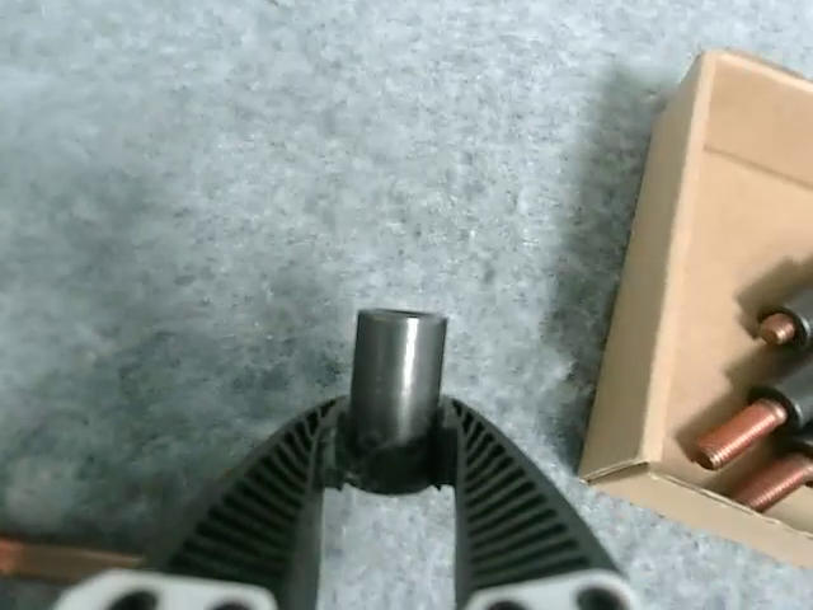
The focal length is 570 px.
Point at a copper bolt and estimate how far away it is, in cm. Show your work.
Pixel: (760, 418)
Endpoints: (697, 462), (781, 405)
Size in pixels = √((781 − 697)² + (462 − 405)²) = 102 px
Real size ≈ 3.1 cm
Distance from the camera = focal length × real size ÷ size in pixels = 570 × 3.1 ÷ 102 = 17.3 cm
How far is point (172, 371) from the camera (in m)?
0.167
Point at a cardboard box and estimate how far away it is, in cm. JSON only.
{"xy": [720, 242], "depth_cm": 21.8}
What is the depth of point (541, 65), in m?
0.244
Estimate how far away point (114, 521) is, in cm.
15.0
